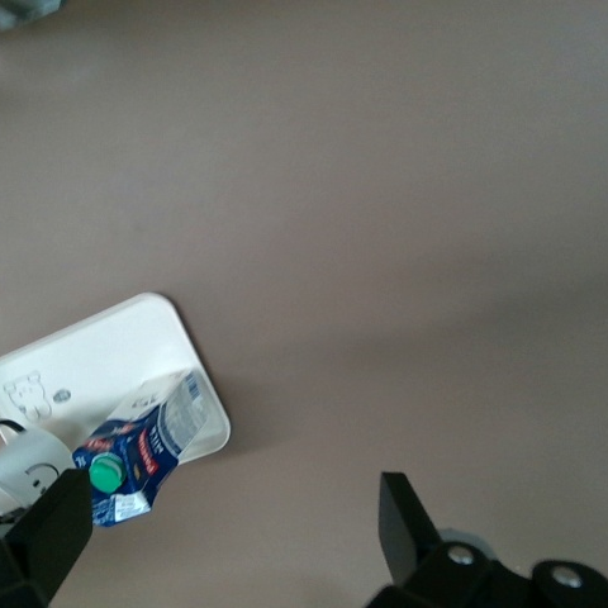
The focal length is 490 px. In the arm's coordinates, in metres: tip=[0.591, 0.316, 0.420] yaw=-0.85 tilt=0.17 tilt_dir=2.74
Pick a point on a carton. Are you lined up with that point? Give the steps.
Carton: at (137, 450)
Spot straight below the gripper: (313, 289)
Error right in the image ~ -0.152 m
Error up in the image ~ -0.126 m
Image right, in the arm's axes = (cos(yaw), sin(yaw)) = (cos(-0.85), sin(-0.85)) = (0.660, -0.751)
Image up, in the arm's axes = (-sin(yaw), cos(yaw)) = (0.751, 0.660)
Move = error right * image right + error up * image up = -0.152 * (0.660, -0.751) + (-0.126) * (0.751, 0.660) = (-0.195, 0.031) m
New position = tip + move = (0.591, 0.316) + (-0.195, 0.031) = (0.396, 0.347) m
Length of the move = sqrt((-0.195)**2 + 0.031**2) = 0.197 m
Lined up (within 0.02 m)? 0.197 >= 0.02, so no
